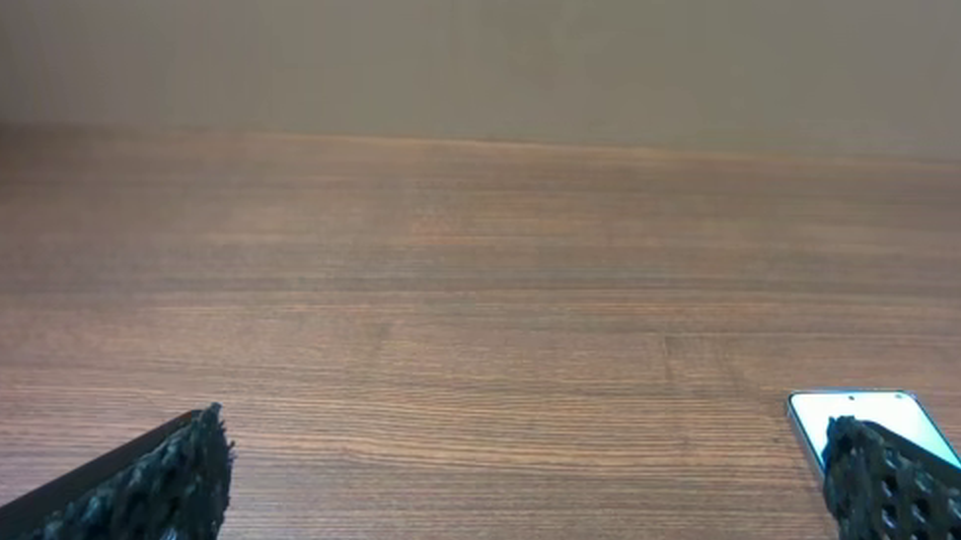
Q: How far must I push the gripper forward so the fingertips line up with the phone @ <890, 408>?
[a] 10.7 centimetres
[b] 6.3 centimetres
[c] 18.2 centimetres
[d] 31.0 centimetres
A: [c] 18.2 centimetres
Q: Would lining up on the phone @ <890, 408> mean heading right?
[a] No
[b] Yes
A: [b] Yes
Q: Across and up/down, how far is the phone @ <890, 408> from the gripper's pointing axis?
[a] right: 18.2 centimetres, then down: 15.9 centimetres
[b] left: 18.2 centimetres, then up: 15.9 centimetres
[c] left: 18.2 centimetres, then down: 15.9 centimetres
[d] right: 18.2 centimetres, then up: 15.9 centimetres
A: [a] right: 18.2 centimetres, then down: 15.9 centimetres
